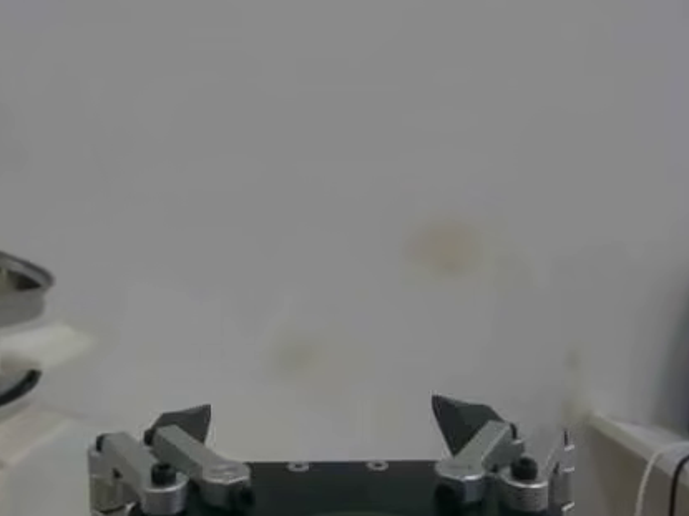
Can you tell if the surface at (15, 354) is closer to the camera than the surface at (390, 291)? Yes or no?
Yes.

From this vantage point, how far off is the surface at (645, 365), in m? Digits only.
0.783

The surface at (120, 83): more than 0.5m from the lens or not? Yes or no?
Yes.

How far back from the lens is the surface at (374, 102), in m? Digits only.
0.733

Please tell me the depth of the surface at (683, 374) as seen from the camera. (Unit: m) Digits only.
0.789

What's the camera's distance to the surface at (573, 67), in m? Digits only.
0.765

